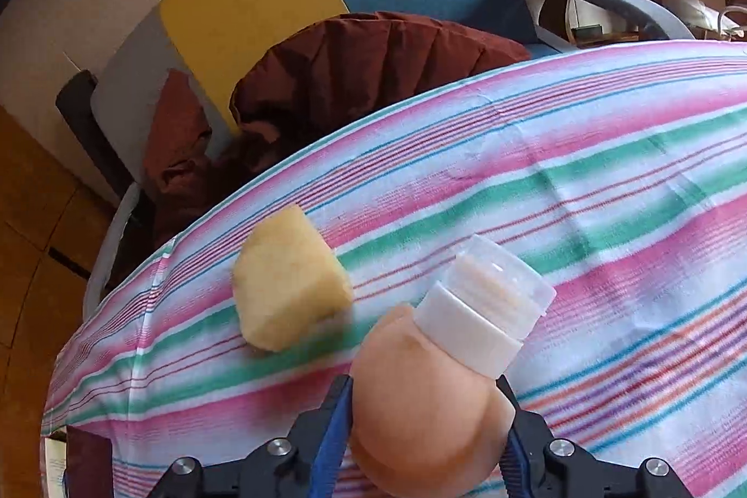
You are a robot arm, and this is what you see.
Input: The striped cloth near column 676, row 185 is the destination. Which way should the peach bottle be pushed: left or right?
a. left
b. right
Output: b
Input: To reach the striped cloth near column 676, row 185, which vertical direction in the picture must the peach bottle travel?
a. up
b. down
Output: a
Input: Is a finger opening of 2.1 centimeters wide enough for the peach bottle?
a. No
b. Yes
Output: a
